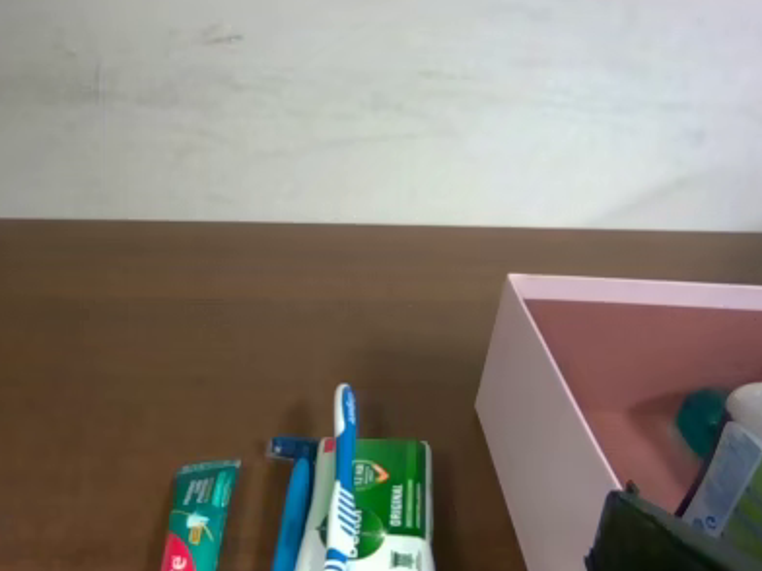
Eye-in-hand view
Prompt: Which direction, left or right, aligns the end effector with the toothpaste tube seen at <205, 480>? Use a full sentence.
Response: Measured against the claw, the toothpaste tube seen at <205, 480> lies left.

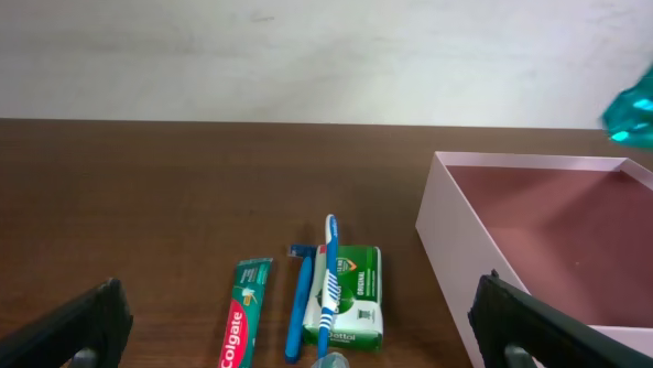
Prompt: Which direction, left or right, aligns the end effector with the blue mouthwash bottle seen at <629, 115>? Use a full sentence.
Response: Measured against the claw, the blue mouthwash bottle seen at <629, 115> lies right.

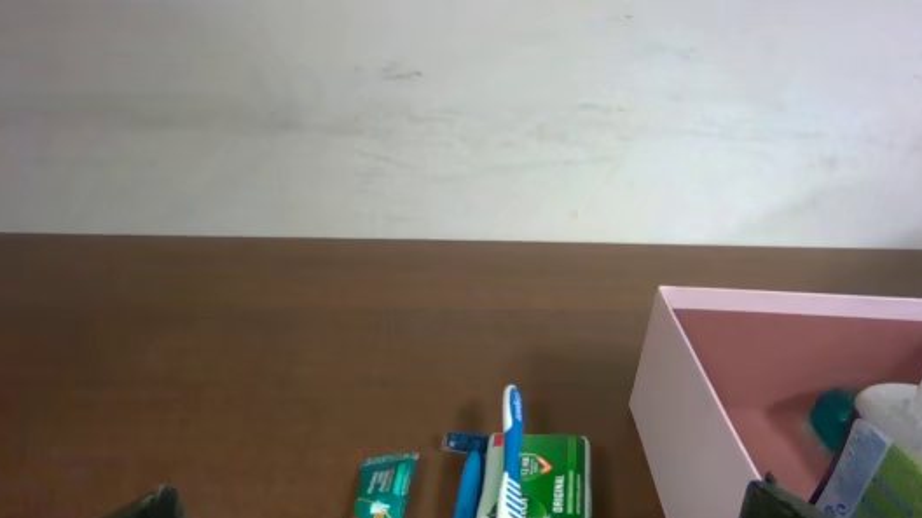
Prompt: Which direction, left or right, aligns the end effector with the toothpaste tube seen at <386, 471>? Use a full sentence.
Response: Measured against the claw, the toothpaste tube seen at <386, 471> lies left.

